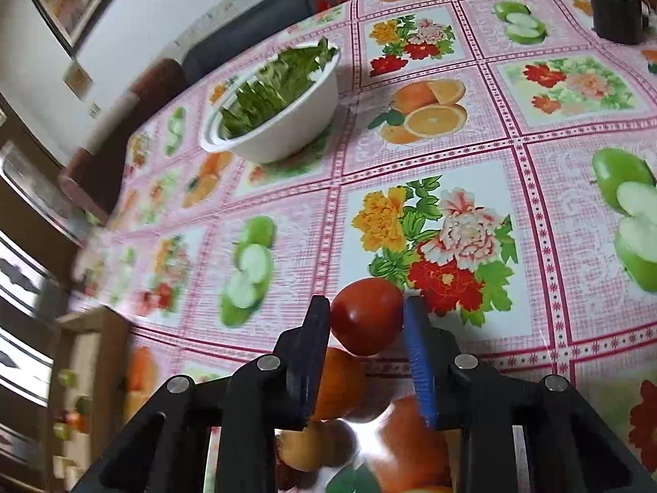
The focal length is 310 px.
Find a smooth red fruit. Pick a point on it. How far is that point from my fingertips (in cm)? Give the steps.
Where the fingertips would meet: at (367, 310), depth ≈ 12.9 cm
Smooth red fruit: at (365, 316), depth ≈ 12.1 cm
Forward = object depth − fingertip depth = 12.1 − 12.9 = -0.8 cm
Right of the fingertips ≈ -0.1 cm
Down from the fingertips ≈ 0.0 cm
Straight-line distance = √(forward² + right² + down²) = √((-0.8)² + (-0.1)² + 0.0²) = 0.8 cm
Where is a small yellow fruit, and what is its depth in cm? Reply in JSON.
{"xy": [306, 446], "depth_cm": 10.3}
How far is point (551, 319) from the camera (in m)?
0.111
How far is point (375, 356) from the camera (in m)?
0.138
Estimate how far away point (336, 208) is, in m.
0.201
